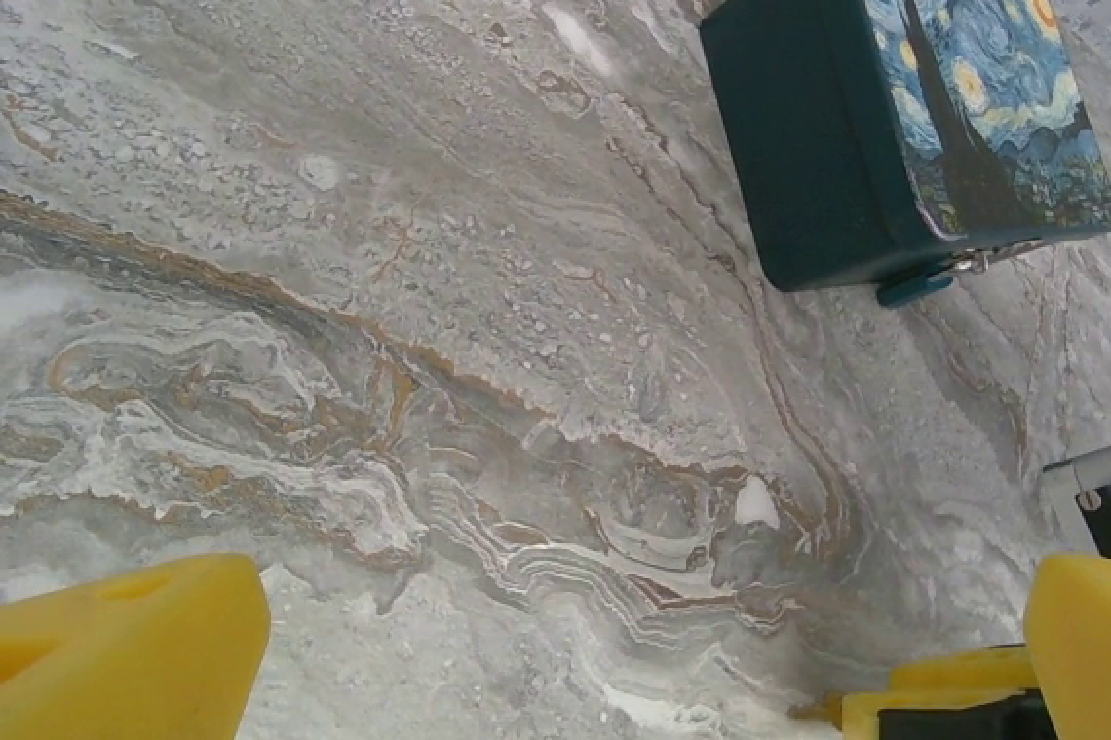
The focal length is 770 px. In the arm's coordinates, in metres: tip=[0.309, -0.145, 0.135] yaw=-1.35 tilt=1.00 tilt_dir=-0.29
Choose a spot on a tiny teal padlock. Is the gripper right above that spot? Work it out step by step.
Tiny teal padlock: at (917, 289)
Spot straight below the gripper: (339, 602)
Error right in the picture ≈ 0.222 m
Error up in the picture ≈ 0.131 m
Picture right, in the arm's axes = (cos(yaw), sin(yaw)) = (cos(-1.35), sin(-1.35)) = (0.219, -0.976)
Picture up, in the arm's axes = (-sin(yaw), cos(yaw)) = (0.976, 0.219)
Move = error right * picture right + error up * picture up = 0.222 * (0.219, -0.976) + 0.131 * (0.976, 0.219) = (0.176, -0.188) m
New position = tip + move = (0.309, -0.145) + (0.176, -0.188) = (0.485, -0.333) m
Distance to move = sqrt(0.176^2 + (-0.188)^2) = 0.258 m
Lined up (within 0.02 m)? 0.258 >= 0.02, so no
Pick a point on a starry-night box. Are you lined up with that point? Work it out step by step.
Starry-night box: at (917, 96)
Spot straight below the gripper: (339, 602)
Error right in the picture ≈ 0.149 m
Error up in the picture ≈ 0.165 m
Picture right, in the arm's axes = (cos(yaw), sin(yaw)) = (cos(-1.35), sin(-1.35)) = (0.219, -0.976)
Picture up, in the arm's axes = (-sin(yaw), cos(yaw)) = (0.976, 0.219)
Move = error right * picture right + error up * picture up = 0.149 * (0.219, -0.976) + 0.165 * (0.976, 0.219) = (0.194, -0.109) m
New position = tip + move = (0.309, -0.145) + (0.194, -0.109) = (0.503, -0.254) m
Distance to move = sqrt(0.194^2 + (-0.109)^2) = 0.223 m
Lined up (within 0.02 m)? 0.223 >= 0.02, so no
